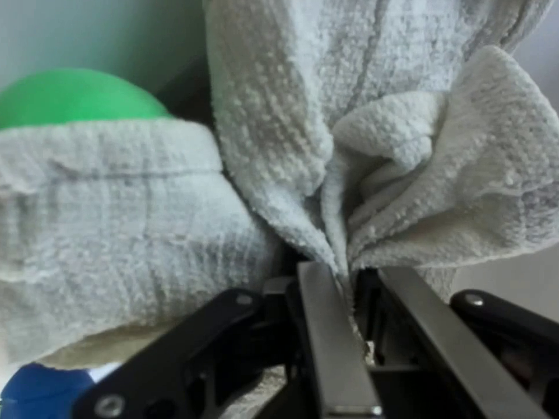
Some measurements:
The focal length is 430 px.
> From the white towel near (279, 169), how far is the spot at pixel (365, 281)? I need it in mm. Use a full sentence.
Measured in 3D, the distance from the white towel near (279, 169) to the spot at pixel (365, 281) is 54 mm.
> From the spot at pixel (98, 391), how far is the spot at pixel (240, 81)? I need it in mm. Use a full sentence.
Measured in 3D, the distance from the spot at pixel (98, 391) to the spot at pixel (240, 81) is 83 mm.
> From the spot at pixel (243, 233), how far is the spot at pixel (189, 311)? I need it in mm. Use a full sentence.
Measured in 3D, the distance from the spot at pixel (243, 233) to the spot at pixel (189, 311) is 28 mm.
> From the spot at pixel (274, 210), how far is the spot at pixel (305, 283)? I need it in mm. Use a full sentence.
Measured in 3D, the distance from the spot at pixel (274, 210) to the spot at pixel (305, 283) is 23 mm.
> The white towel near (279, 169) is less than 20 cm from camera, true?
Yes
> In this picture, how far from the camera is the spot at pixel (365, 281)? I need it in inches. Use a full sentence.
Measured from the camera, the spot at pixel (365, 281) is 5.8 in away.
